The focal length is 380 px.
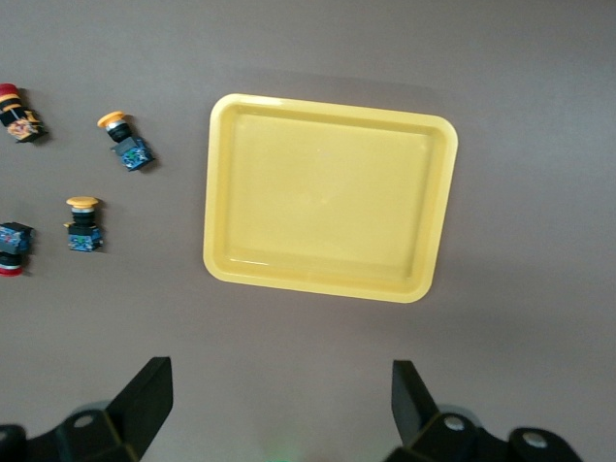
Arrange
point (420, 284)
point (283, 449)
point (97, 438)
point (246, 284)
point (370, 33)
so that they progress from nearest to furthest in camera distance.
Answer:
point (97, 438)
point (370, 33)
point (420, 284)
point (246, 284)
point (283, 449)

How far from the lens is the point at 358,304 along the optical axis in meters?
0.589

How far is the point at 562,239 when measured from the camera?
55.1 cm

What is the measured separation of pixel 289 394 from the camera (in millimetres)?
633

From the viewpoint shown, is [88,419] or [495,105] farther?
[495,105]

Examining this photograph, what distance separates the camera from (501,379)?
0.606m

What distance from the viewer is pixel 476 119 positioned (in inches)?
20.47

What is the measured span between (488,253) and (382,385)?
0.274 m

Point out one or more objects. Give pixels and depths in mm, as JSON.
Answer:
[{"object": "yellow tray", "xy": [328, 196], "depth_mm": 554}]

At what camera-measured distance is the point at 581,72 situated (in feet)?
1.640

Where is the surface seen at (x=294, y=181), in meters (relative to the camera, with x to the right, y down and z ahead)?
(-0.020, -0.071, 0.551)

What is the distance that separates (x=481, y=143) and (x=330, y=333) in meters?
0.365

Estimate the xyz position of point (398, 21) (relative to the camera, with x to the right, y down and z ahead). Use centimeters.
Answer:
(12.1, -27.9, 49.8)

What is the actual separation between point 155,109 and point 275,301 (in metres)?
0.336

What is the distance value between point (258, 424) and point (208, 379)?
0.392ft

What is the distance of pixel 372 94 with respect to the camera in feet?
1.705

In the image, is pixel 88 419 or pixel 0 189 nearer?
pixel 88 419

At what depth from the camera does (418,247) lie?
1.835 feet
